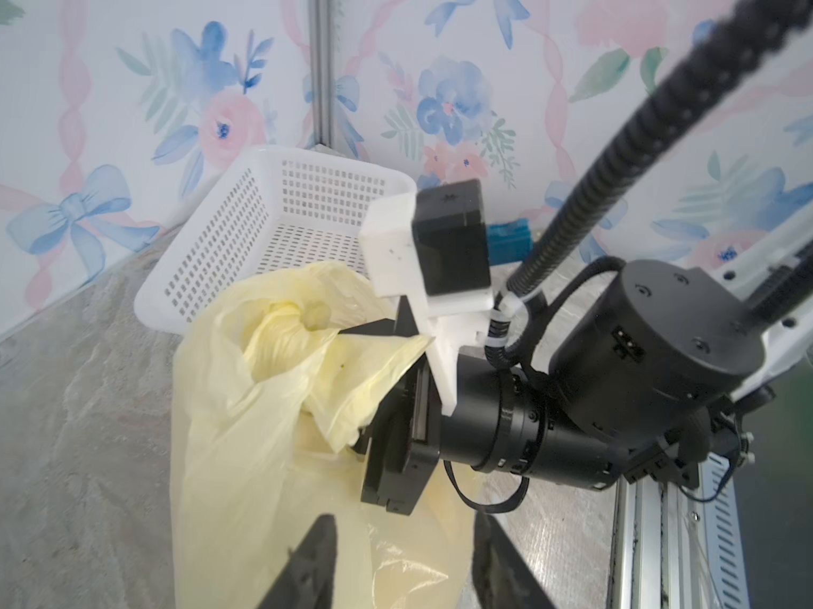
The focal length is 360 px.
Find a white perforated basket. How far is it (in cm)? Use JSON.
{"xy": [281, 214], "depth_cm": 59.4}
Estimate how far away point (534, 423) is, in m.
0.179
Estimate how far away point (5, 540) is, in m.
0.307
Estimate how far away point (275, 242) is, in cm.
56.7
